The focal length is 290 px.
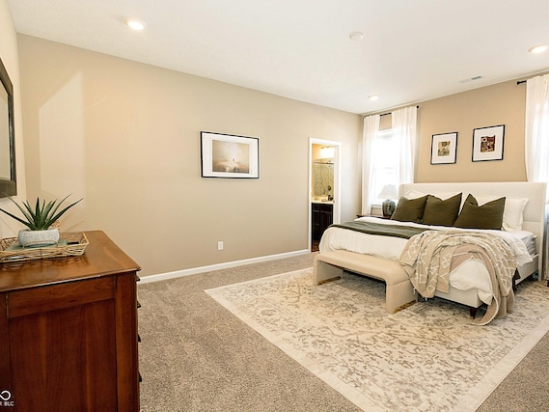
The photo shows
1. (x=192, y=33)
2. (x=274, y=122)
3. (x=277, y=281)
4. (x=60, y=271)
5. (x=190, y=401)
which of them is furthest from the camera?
(x=274, y=122)

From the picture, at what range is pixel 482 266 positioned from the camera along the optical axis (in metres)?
2.50

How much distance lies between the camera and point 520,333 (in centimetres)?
235

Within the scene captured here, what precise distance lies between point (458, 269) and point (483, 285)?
8.7 inches

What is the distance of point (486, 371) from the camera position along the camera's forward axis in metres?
1.89

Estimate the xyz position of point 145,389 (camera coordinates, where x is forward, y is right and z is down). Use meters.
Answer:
(1.84, -0.79, 1.12)

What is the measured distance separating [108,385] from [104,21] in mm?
3011

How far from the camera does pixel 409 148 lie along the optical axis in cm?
512

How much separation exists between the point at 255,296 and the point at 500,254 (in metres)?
2.45

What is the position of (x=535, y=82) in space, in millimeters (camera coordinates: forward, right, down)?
(3675, 3405, -1606)

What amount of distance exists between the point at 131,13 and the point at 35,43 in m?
1.25

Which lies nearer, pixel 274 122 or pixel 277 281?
pixel 277 281

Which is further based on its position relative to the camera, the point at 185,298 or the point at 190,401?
the point at 185,298

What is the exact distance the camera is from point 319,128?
5.41m

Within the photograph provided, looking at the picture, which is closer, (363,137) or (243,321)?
(243,321)

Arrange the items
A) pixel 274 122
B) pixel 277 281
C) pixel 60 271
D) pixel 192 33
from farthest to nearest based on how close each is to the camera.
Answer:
1. pixel 274 122
2. pixel 277 281
3. pixel 192 33
4. pixel 60 271

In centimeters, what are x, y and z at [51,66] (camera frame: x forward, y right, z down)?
(316, -231, -145)

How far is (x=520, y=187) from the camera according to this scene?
3759mm

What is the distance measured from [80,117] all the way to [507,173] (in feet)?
18.1

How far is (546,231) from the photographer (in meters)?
3.64

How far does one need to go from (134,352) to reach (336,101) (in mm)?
4905

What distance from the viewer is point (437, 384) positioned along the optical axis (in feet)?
5.86

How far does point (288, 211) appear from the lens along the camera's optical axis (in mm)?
5130
